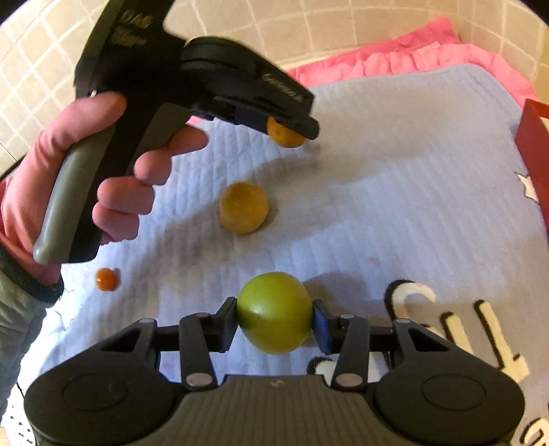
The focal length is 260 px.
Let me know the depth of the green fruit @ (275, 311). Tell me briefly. Estimated at 11.5 cm.
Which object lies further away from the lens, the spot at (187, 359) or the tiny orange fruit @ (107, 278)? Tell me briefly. The tiny orange fruit @ (107, 278) is deeper.
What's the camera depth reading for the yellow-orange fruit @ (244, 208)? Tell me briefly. I'd say 21.4 cm.
